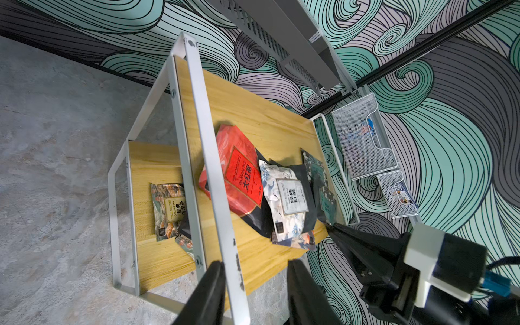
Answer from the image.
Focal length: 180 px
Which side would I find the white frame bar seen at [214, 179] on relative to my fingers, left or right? left
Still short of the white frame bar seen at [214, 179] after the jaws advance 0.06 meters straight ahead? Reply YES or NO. NO.
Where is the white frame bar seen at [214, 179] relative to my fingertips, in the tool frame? Left by 0.028 meters; up by 0.025 meters; forward by 0.043 meters.
